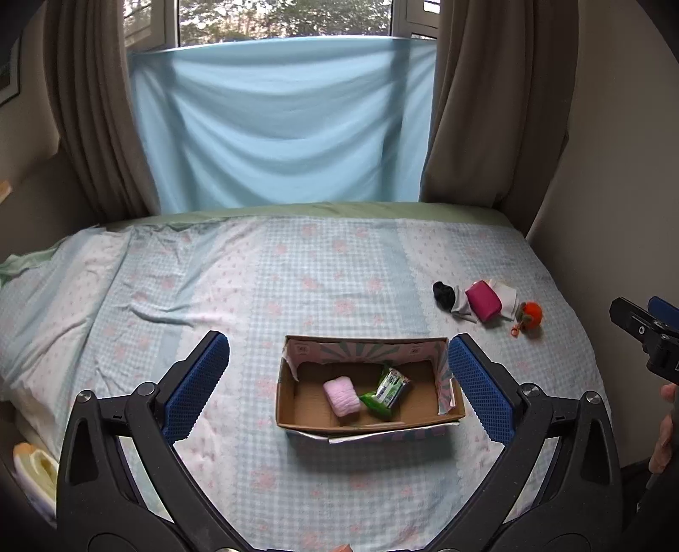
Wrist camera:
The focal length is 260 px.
**Question:** Estimate depth: the orange plush keychain seen at (x=530, y=315). In mm, please. No need to be exact.
**Answer:** 542

**Question:** Is the magenta pouch seen at (x=484, y=301) or is the light blue cloth seen at (x=279, y=123) the farther one from the camera?
**Answer:** light blue cloth

**Question:** What depth would a depth sensor at the camera report for the bed seen at (x=296, y=271) (mm)? No need to be exact.
**Answer:** 715

**Question:** From this vantage point, how far off is the white cloth seen at (x=507, y=297) (mm)? No need to be exact.
**Answer:** 625

**Question:** If I'm looking through this camera, how far away is the green wipes pack seen at (x=388, y=390) (mm)? No need to be exact.
**Answer:** 450

**Question:** What's the distance from my viewpoint to the pink rolled cloth seen at (x=341, y=397) (mm)? No need to be exact.
**Answer:** 441

**Question:** Is it pixel (x=208, y=55) or pixel (x=129, y=232) that's closer to the camera?
**Answer:** pixel (x=208, y=55)

**Question:** depth from camera for pixel (x=361, y=42)
In mm, please. No need to be exact.
**Answer:** 721

